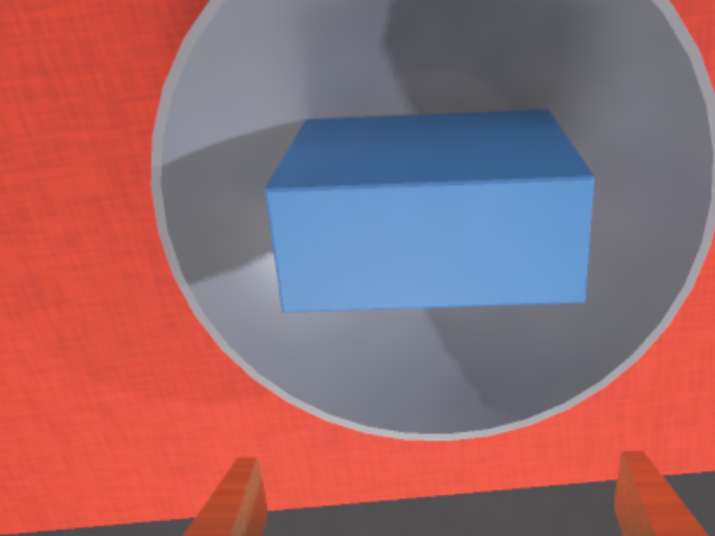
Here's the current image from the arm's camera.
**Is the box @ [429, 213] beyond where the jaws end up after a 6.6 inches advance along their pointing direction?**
no

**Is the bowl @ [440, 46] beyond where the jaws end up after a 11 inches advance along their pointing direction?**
no

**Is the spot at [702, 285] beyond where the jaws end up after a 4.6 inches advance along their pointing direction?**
yes

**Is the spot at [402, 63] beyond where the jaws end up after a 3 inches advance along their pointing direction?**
yes

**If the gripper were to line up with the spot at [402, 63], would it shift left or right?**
left

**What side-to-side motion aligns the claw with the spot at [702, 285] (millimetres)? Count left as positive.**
-107

